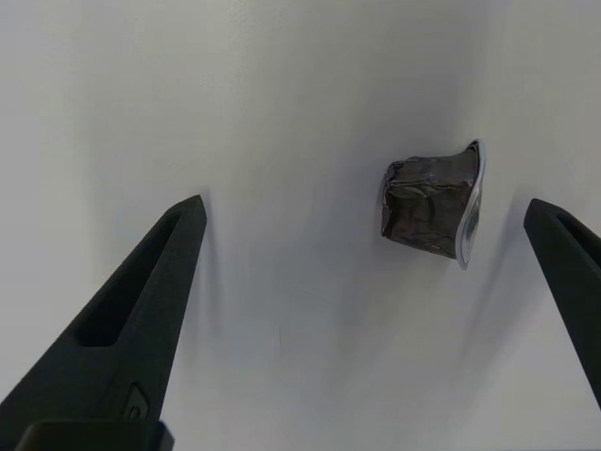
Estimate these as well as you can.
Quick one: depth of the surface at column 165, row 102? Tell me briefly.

About 0.120 m.

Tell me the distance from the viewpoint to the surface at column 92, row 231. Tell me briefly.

The camera is 0.143 m from the surface at column 92, row 231.

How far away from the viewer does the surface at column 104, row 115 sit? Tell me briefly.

About 0.123 m from the camera.

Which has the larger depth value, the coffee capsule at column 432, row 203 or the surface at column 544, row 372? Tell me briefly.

The surface at column 544, row 372 sits farther back.

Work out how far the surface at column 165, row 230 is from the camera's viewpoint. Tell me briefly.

Approximately 0.108 m.

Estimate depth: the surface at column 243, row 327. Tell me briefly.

I'd say 0.162 m.

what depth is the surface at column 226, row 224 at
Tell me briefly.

Maybe 0.139 m.

